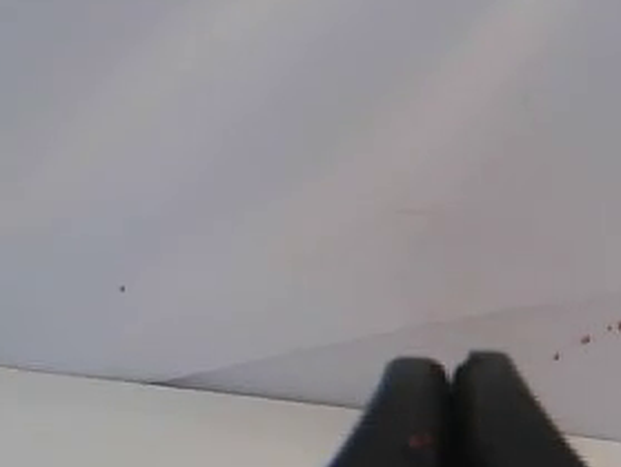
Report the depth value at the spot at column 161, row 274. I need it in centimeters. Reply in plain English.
From where the picture was taken, the spot at column 161, row 274 is about 70.6 cm away.
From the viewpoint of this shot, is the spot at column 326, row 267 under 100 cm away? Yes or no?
Yes.
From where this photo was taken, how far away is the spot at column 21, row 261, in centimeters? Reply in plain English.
In this image, the depth of the spot at column 21, row 261 is roughly 69.3 cm.
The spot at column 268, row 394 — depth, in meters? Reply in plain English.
Looking through the camera, the spot at column 268, row 394 is about 0.747 m away.
